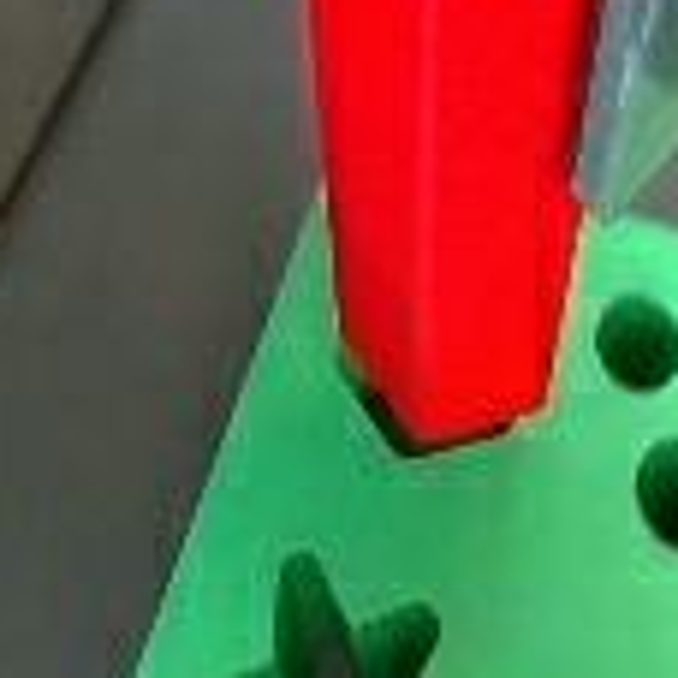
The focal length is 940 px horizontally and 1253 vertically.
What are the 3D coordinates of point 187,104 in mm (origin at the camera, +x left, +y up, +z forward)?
(55, 65, 344)

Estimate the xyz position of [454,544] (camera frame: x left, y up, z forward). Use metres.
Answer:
(-0.027, -0.035, 0.219)

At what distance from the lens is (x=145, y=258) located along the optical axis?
31.9 cm

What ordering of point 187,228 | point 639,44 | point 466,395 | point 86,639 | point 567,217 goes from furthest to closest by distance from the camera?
point 187,228 → point 86,639 → point 466,395 → point 567,217 → point 639,44

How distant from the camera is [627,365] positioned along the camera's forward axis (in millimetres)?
255

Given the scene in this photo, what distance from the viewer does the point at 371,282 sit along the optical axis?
0.161m

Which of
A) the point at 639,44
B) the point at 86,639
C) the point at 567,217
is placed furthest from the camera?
the point at 86,639

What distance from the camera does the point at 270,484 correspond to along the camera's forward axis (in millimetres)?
230

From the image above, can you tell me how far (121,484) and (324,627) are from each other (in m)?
0.073

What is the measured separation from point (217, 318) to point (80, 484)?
0.056 meters

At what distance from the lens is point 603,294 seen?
24.0cm

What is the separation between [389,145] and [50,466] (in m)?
0.191

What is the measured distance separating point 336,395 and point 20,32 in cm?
17.7

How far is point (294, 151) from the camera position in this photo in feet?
1.083

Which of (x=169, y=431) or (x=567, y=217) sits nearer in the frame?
(x=567, y=217)

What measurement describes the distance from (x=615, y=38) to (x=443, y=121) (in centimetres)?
2.5

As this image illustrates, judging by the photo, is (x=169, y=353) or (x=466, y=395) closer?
(x=466, y=395)

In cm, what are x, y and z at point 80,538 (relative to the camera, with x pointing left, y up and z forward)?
(7.5, -4.3, 28.4)

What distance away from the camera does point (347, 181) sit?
15.2 centimetres

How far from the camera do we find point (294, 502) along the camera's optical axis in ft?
0.746

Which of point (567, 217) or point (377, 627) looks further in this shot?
point (377, 627)

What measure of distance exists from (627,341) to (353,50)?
0.144m

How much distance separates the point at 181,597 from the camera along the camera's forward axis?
22.2cm
